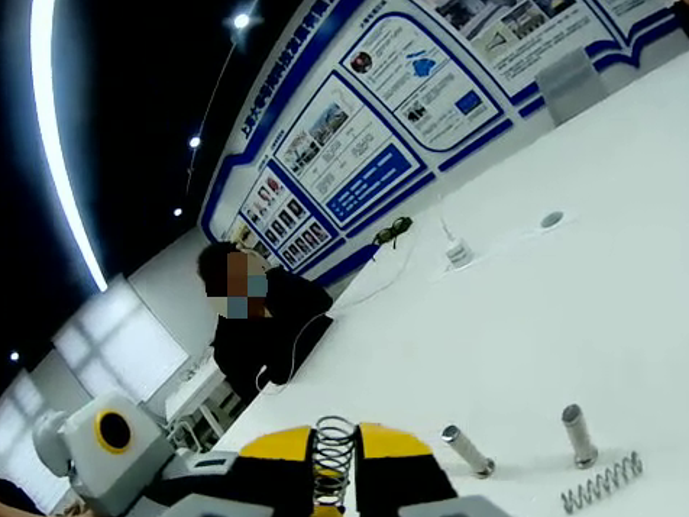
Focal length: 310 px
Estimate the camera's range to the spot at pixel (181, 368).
12.9 feet
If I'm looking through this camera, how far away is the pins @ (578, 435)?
0.3 feet
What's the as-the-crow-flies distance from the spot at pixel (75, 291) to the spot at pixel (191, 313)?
6.7 feet
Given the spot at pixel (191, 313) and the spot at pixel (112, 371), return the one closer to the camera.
the spot at pixel (112, 371)
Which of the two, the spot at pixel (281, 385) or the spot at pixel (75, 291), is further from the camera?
the spot at pixel (75, 291)
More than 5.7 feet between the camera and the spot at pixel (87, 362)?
yes
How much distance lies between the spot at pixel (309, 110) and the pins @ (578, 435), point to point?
9.0 feet
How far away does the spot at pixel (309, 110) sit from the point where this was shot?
8.0 feet
